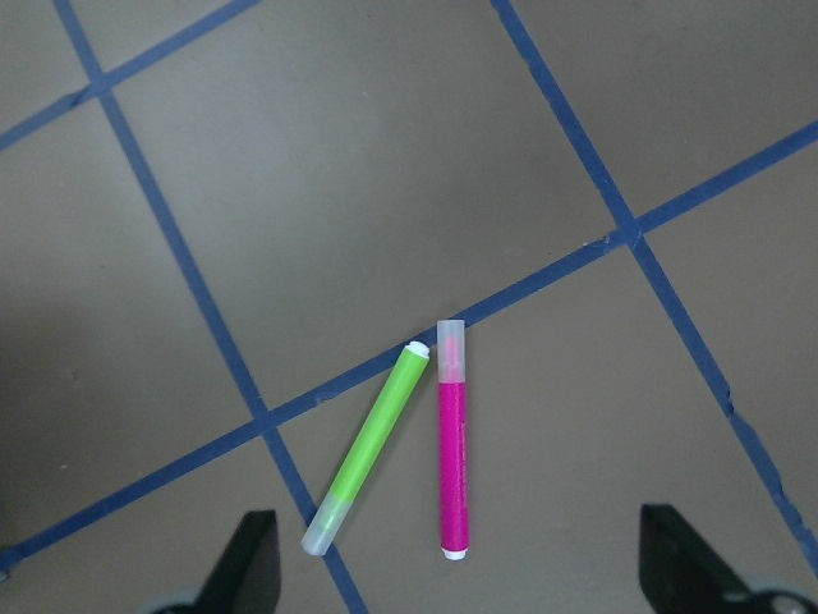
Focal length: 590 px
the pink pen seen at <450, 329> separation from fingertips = 182 mm
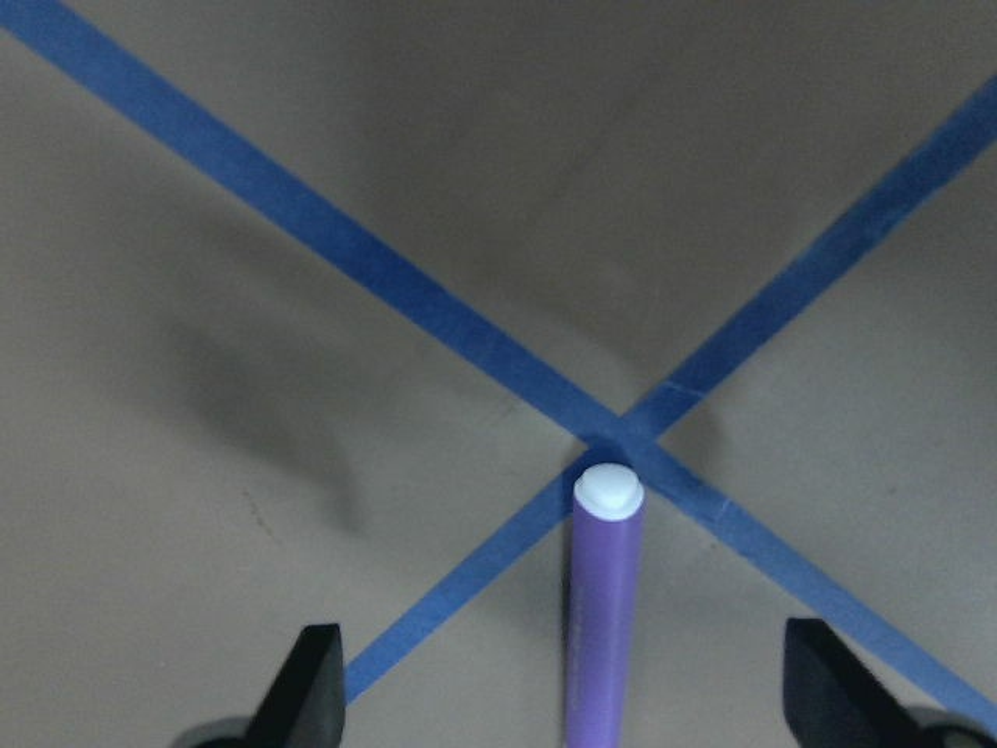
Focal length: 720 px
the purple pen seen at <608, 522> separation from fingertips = 29 mm
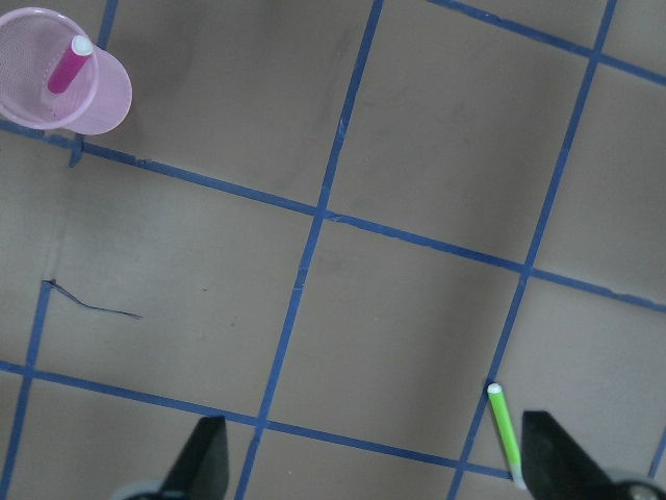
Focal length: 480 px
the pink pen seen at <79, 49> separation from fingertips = 348 mm
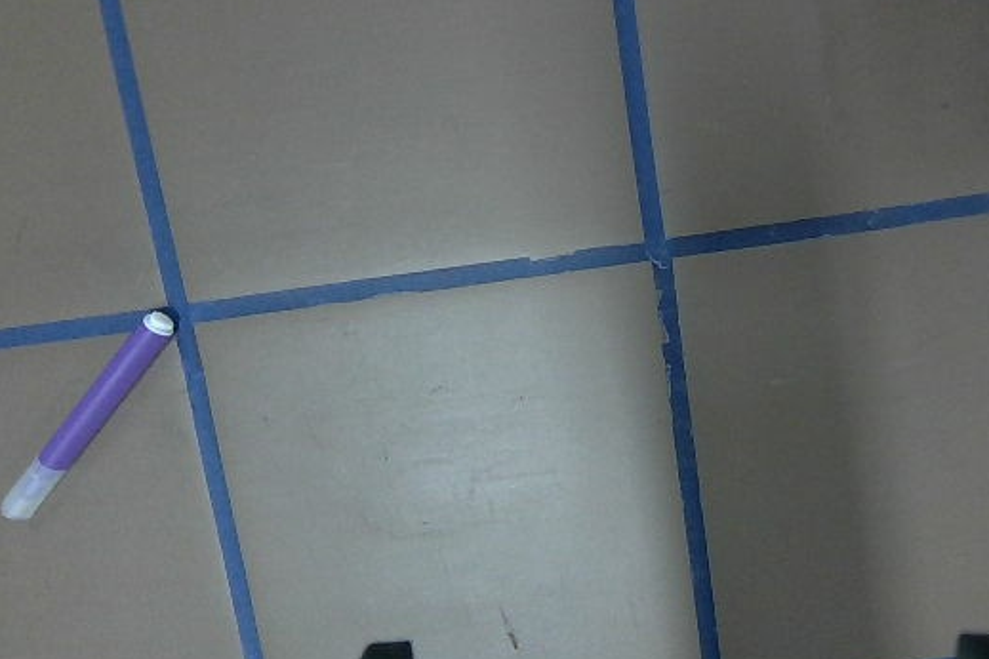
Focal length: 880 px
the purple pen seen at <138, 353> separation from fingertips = 366 mm
